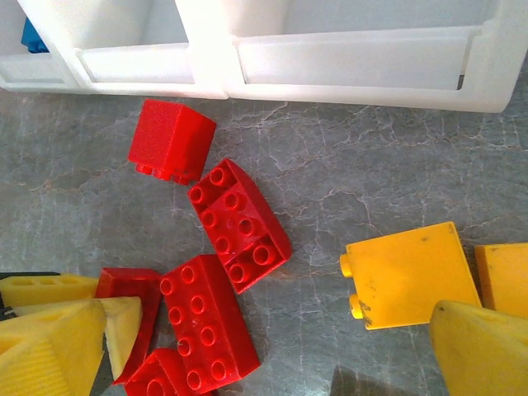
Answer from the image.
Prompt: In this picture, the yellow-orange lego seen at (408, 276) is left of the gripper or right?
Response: Right

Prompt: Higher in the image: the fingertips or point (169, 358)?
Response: The fingertips

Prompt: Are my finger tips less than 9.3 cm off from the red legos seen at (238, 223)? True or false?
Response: True

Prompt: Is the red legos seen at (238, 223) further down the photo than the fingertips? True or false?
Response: False

